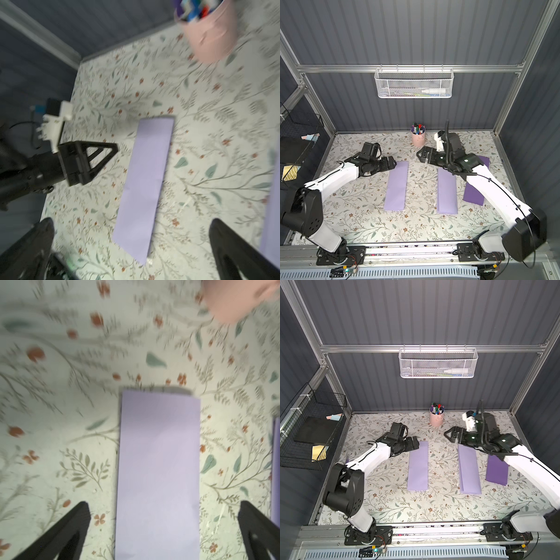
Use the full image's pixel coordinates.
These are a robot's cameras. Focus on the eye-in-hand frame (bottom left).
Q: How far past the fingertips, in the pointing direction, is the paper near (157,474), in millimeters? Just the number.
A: 91
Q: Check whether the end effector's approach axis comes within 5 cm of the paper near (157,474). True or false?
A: False
